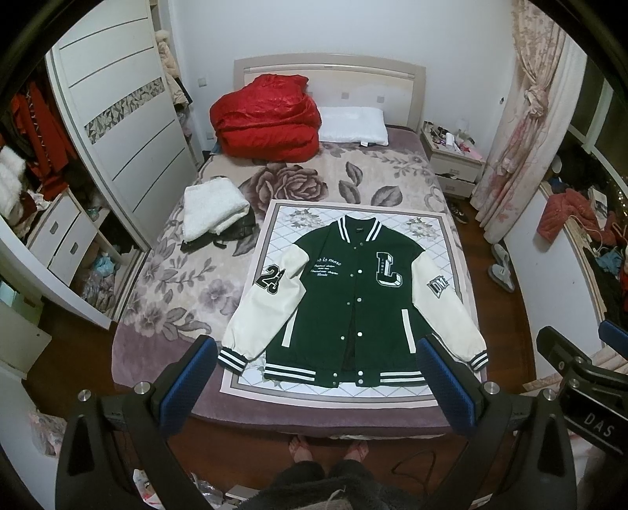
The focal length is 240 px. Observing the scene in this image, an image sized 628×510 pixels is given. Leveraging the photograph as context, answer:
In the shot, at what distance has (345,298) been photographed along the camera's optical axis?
0.79 m

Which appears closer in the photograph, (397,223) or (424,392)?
(424,392)

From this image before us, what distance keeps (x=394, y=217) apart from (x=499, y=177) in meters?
0.98

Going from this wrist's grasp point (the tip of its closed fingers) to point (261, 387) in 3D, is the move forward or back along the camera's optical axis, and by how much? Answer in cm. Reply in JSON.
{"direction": "forward", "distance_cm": 50.9}

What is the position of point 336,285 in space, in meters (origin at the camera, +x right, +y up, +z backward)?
(0.074, -0.072, -0.820)

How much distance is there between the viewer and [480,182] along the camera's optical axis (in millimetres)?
1490

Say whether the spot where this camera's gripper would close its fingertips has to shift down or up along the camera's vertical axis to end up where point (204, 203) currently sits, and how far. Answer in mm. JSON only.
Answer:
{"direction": "up", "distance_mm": 285}

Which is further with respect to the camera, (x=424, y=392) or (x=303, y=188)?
(x=303, y=188)

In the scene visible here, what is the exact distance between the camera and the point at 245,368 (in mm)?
672

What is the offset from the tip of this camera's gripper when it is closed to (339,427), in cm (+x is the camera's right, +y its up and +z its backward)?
(6.9, -42.8, -43.6)

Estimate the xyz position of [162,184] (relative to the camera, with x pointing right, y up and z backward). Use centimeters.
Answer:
(-113.6, 59.6, -145.5)

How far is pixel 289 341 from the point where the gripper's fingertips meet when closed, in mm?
618

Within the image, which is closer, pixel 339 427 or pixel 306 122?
pixel 339 427

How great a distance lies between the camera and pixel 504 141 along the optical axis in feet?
3.42

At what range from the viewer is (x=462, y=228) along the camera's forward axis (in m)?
1.53

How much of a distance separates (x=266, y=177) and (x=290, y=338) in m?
0.84

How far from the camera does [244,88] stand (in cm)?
115.0

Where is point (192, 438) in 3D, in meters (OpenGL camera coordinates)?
(-0.580, -0.827, -0.807)

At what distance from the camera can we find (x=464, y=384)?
0.234 feet

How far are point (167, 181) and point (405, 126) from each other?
1.86 meters

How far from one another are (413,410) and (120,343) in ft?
3.50

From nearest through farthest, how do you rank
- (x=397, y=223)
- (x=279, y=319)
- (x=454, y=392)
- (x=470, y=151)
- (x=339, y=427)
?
(x=454, y=392), (x=339, y=427), (x=279, y=319), (x=397, y=223), (x=470, y=151)

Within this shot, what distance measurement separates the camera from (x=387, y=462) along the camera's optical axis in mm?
761

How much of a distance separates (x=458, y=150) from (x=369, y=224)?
3.742ft

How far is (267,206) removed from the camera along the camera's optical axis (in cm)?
105.4

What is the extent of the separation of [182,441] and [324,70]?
2.32 meters

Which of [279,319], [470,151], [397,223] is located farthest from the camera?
[470,151]
